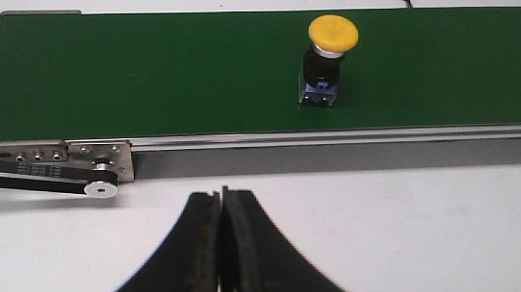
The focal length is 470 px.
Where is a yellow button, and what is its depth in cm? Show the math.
Location: (334, 34)
Edges: (309, 33), (357, 33)
Size in the image = 357 − 309 = 48 px
True size ≈ 3.6 cm
Distance from the camera = focal length × true size ÷ size in the image = 470 × 3.6 ÷ 48 = 35.2 cm
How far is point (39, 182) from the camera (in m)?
0.392
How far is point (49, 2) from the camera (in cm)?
57.4
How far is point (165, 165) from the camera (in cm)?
45.3
